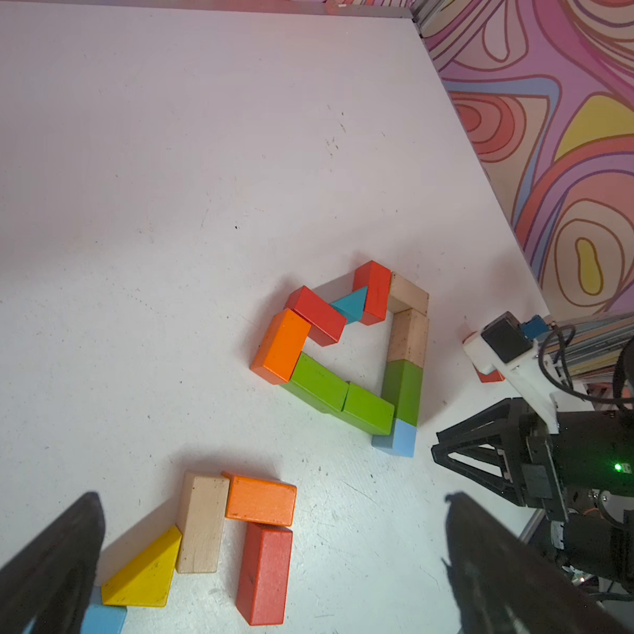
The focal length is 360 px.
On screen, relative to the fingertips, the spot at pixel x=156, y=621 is lower.
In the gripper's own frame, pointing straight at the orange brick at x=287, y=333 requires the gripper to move down.
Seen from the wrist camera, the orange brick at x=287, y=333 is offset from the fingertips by 16mm to the right.
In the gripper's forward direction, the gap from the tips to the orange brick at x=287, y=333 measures 224mm.
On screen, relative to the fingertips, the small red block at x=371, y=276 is higher.
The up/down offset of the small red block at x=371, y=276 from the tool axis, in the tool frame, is 57mm down.
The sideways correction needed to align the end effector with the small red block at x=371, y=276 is 113mm to the right.
